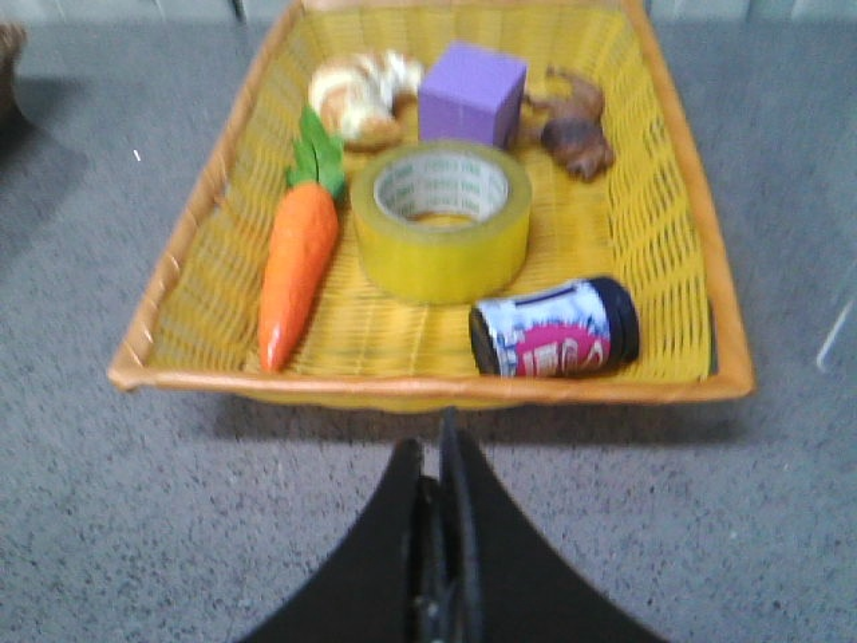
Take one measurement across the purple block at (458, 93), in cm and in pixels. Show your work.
Real size ~ 7.4 cm
Edges: (421, 87), (520, 104)
Apparent size = sqrt((520 - 421)**2 + (104 - 87)**2) = 100 px
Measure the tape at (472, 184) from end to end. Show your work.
Real size ~ 10.0 cm
Edges: (355, 222), (528, 222)
Apparent size = 528 - 355 = 173 px
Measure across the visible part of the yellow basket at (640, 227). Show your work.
Real size ~ 29.6 cm
Edges: (186, 205), (711, 205)
Apparent size = 711 - 186 = 525 px
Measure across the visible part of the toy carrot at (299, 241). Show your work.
Real size ~ 3.8 cm
Edges: (271, 235), (332, 248)
Apparent size = sqrt((332 - 271)**2 + (248 - 235)**2) = 62 px
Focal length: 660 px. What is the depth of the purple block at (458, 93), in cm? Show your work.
Depth = focal length * real size / apparent size = 660 * 7.4 / 100 = 48.8 cm
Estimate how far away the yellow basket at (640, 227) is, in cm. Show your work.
Depth = focal length * real size / apparent size = 660 * 29.6 / 525 = 37.2 cm
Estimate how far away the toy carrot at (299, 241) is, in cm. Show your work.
Depth = focal length * real size / apparent size = 660 * 3.8 / 62 = 40.5 cm
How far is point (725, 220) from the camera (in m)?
0.448
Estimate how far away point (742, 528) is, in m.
0.306
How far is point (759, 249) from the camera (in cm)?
42.7
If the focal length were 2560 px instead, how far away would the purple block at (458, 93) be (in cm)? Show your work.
Depth = focal length * real size / apparent size = 2560 * 7.4 / 100 = 189.4 cm
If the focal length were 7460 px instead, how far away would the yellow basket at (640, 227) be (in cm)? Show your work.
Depth = focal length * real size / apparent size = 7460 * 29.6 / 525 = 420.6 cm
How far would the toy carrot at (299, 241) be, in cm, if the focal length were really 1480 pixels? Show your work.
Depth = focal length * real size / apparent size = 1480 * 3.8 / 62 = 90.7 cm
